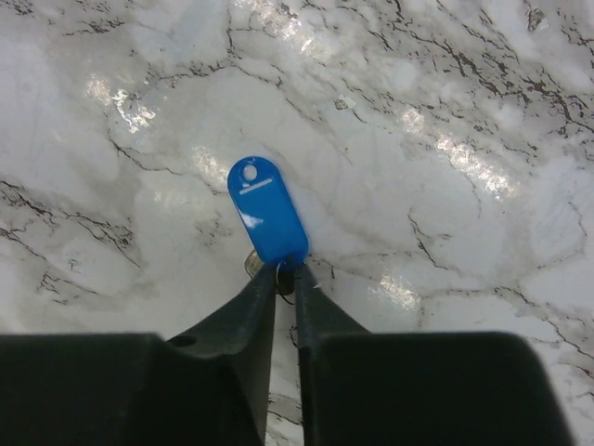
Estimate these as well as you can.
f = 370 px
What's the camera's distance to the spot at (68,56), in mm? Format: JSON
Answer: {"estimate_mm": 140}
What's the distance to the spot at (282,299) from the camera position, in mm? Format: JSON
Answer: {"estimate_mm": 162}
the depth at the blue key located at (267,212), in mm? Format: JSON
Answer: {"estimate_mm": 145}
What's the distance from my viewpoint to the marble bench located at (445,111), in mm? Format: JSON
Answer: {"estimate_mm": 133}
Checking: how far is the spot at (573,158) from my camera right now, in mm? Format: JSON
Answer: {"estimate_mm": 133}
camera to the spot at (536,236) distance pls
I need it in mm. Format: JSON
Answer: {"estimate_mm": 143}
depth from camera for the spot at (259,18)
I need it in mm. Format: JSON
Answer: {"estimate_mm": 130}
